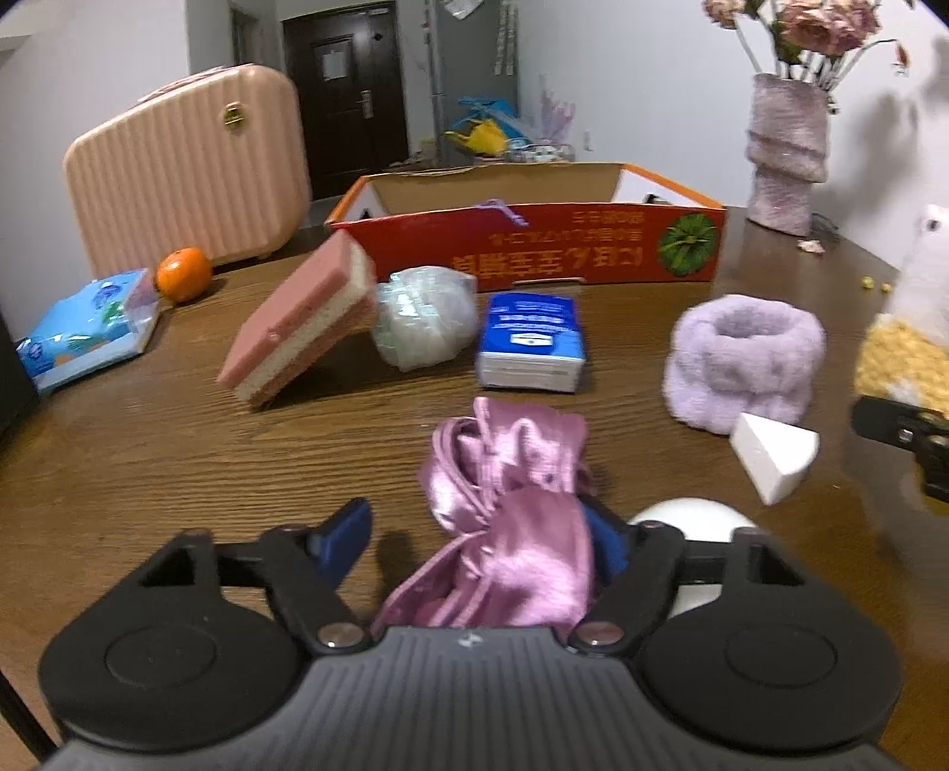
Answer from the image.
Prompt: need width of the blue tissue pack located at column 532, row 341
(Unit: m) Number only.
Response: 0.05

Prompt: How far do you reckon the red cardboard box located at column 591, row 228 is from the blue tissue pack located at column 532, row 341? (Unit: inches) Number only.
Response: 6

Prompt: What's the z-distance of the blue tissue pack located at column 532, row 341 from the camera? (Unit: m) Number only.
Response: 0.23

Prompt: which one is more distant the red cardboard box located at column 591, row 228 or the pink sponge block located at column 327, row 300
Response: red cardboard box

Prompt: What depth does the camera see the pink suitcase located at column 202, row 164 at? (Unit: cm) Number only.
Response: 37

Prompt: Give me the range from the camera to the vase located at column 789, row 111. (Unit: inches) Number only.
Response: 16

